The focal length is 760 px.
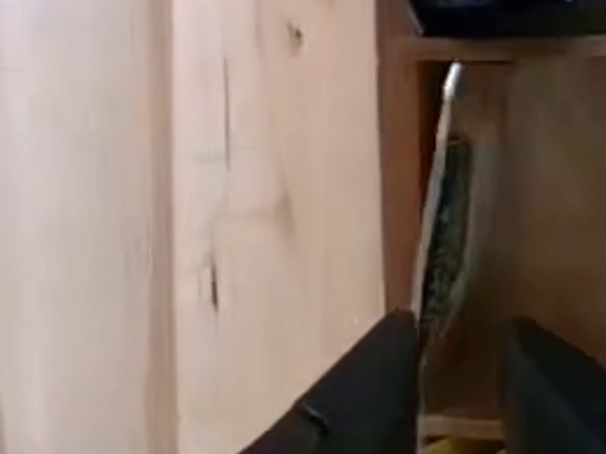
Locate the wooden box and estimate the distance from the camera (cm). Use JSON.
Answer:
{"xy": [600, 147], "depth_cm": 17.4}

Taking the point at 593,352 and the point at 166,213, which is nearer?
the point at 593,352

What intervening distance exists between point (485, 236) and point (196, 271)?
83mm

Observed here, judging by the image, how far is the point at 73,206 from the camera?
226 millimetres

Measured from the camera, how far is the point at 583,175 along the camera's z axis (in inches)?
6.93

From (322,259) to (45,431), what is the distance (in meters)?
0.108

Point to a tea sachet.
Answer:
(446, 229)

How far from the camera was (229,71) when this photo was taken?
203 mm

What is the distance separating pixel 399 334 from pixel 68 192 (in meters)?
0.154

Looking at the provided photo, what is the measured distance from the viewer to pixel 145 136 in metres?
0.215

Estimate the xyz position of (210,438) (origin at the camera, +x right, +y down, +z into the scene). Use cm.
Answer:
(-2.6, 6.3, 22.9)

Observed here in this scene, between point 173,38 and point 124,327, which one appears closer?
point 173,38

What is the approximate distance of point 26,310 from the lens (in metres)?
0.238

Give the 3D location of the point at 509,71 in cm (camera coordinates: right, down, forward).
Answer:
(5.0, -3.8, 17.7)

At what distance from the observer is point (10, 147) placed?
0.228 m

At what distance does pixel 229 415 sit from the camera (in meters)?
0.225

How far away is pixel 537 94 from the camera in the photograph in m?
0.177

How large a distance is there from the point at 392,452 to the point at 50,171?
18.1 cm
